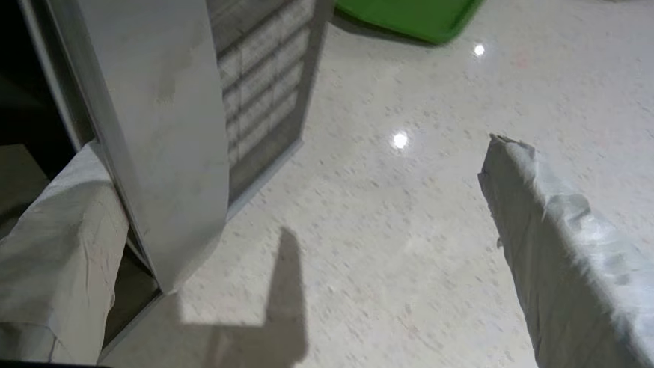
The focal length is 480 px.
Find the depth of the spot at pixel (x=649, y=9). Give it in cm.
Around 50.3 centimetres.
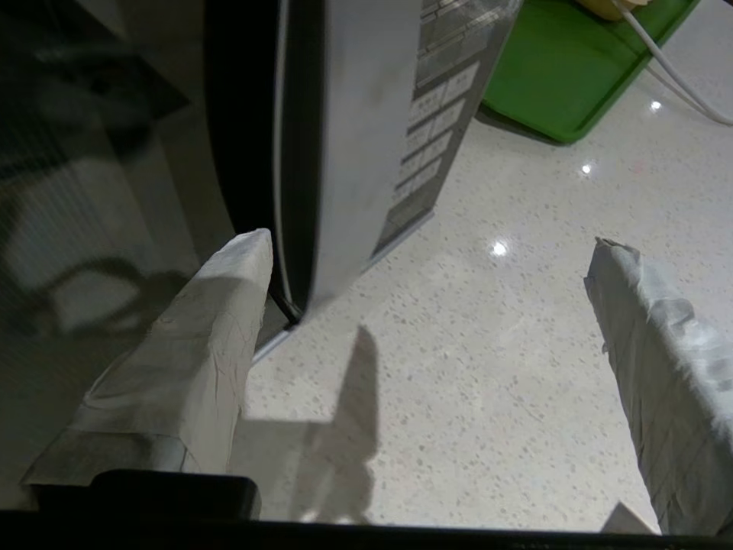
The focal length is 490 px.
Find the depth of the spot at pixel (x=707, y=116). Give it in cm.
Around 49.7 centimetres.
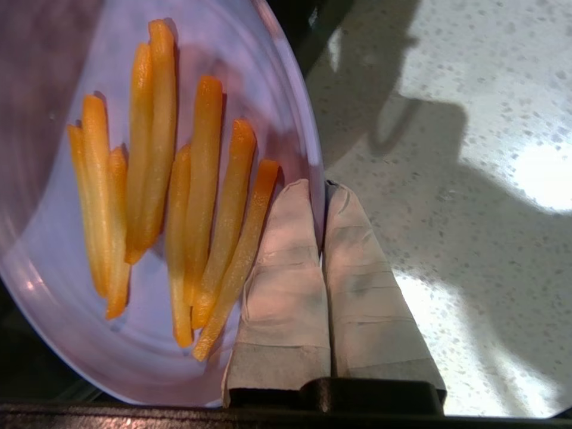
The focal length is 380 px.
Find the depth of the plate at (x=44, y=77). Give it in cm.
Around 17.9 centimetres.
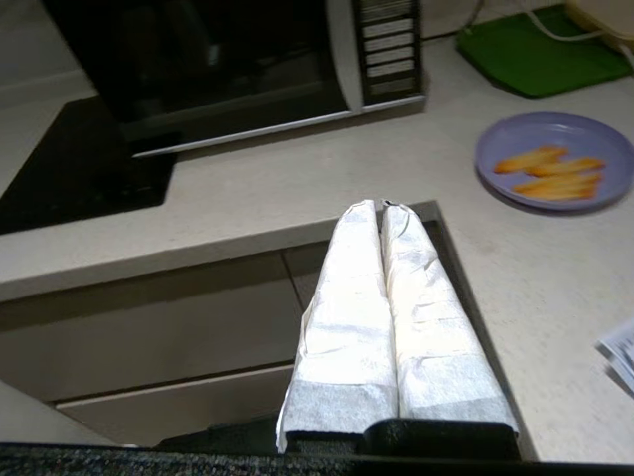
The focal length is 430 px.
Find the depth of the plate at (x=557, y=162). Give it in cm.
Around 56.6 centimetres.
